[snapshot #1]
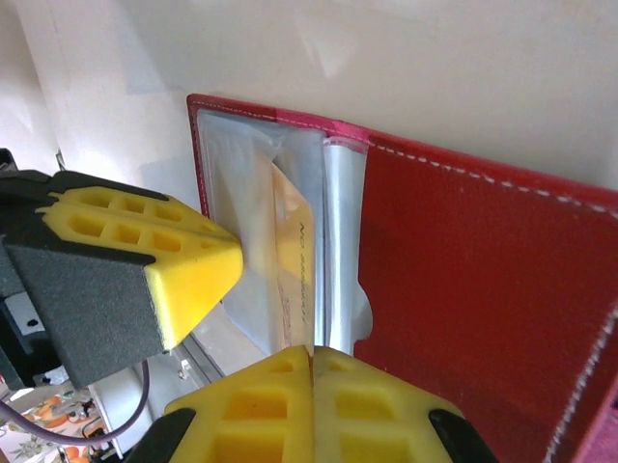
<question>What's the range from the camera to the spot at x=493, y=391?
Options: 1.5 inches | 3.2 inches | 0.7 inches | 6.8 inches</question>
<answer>3.2 inches</answer>
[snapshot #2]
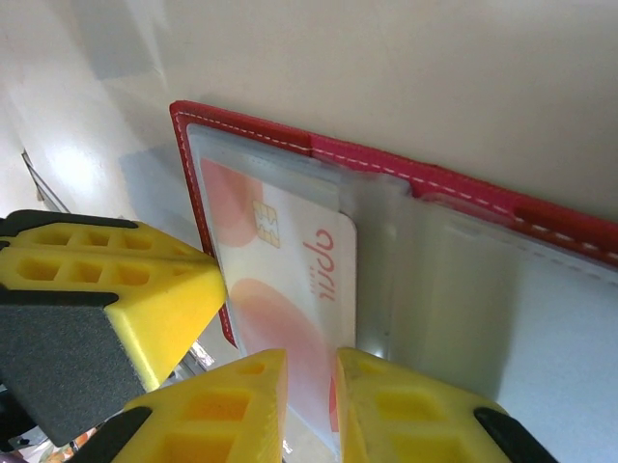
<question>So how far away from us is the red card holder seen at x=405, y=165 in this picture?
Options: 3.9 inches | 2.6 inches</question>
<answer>2.6 inches</answer>
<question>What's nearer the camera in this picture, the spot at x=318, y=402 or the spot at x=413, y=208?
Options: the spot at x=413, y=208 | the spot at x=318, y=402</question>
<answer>the spot at x=413, y=208</answer>
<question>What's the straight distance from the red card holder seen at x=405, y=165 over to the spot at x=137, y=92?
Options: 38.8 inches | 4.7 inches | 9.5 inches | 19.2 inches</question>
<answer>4.7 inches</answer>
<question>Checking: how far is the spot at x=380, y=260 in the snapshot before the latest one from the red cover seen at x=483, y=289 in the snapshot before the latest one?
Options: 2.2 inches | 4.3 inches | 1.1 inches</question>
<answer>1.1 inches</answer>
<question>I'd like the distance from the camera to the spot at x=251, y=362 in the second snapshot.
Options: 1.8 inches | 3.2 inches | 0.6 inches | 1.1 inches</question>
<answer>3.2 inches</answer>
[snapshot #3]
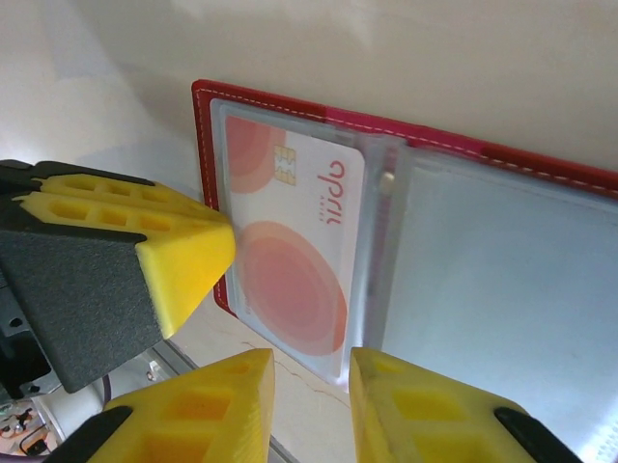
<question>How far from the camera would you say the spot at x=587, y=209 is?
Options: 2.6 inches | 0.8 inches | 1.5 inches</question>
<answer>2.6 inches</answer>
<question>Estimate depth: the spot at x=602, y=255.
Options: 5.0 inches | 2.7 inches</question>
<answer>2.7 inches</answer>
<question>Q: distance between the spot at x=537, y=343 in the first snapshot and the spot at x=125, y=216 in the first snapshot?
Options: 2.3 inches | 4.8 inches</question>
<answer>4.8 inches</answer>
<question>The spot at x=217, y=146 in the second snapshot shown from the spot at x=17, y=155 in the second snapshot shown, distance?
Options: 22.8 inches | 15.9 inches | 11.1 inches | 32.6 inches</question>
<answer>22.8 inches</answer>
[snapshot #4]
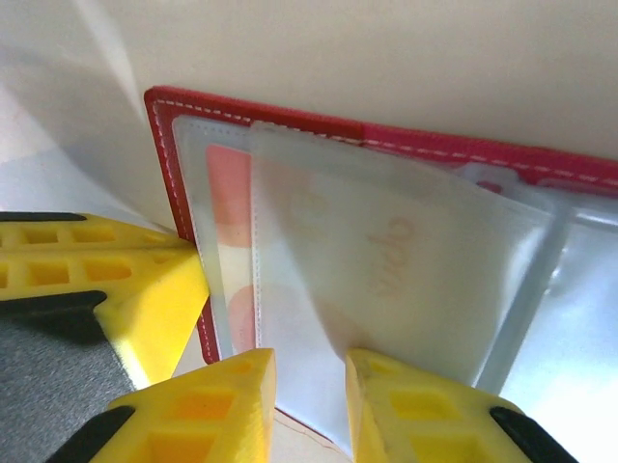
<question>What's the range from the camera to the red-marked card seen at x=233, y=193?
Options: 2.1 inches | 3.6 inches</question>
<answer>3.6 inches</answer>
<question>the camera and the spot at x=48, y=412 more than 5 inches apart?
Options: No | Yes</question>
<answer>No</answer>
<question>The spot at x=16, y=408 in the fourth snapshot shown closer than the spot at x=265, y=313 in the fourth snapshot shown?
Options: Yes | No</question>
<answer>Yes</answer>
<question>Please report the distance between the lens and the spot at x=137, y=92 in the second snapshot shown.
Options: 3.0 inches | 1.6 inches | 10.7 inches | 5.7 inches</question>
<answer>5.7 inches</answer>
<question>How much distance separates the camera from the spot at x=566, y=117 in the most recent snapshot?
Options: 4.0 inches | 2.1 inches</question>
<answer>2.1 inches</answer>
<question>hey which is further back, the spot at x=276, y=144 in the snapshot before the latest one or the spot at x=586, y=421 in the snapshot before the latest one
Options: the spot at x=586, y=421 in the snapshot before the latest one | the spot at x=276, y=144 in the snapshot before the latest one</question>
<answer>the spot at x=276, y=144 in the snapshot before the latest one</answer>
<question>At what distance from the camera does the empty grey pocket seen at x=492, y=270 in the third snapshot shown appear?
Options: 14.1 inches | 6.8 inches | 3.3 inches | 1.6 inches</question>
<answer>3.3 inches</answer>
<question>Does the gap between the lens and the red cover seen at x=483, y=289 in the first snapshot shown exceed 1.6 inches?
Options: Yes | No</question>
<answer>Yes</answer>
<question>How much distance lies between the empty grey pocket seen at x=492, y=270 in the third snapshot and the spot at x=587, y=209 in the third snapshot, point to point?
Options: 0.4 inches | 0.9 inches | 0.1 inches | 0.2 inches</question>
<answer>0.9 inches</answer>
